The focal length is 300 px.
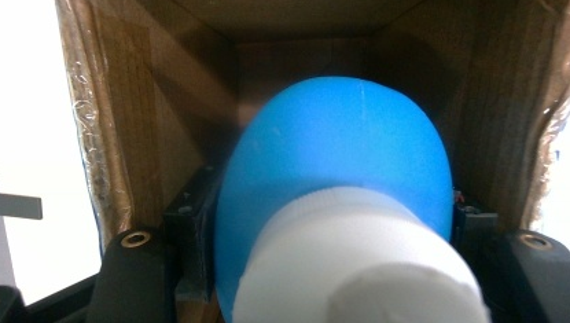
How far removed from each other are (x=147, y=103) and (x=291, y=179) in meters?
0.046

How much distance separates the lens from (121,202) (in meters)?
0.063

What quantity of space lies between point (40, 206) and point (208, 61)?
0.810ft

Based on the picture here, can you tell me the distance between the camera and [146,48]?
0.081 metres

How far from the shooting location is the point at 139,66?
78mm

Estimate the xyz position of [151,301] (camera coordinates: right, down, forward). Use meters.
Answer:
(-0.023, 0.025, 0.052)

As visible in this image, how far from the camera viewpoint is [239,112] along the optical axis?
0.720ft

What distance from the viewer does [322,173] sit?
0.230 feet

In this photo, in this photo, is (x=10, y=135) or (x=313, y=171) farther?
(x=10, y=135)

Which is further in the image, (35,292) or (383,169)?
(35,292)

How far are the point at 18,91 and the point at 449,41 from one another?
308mm

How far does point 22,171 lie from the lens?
0.258 m

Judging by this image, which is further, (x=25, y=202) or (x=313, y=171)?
(x=25, y=202)

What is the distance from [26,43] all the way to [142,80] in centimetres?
23.6

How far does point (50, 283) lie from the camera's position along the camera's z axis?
0.285 meters

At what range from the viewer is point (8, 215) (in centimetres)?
26.9

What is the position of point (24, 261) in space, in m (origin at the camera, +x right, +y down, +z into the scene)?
(-0.247, 0.095, 0.280)

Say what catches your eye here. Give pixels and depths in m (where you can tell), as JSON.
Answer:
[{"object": "white cap", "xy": [357, 264]}, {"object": "cardboard box", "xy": [150, 134], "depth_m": 0.084}, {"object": "blue bottle", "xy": [337, 140], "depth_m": 0.071}]
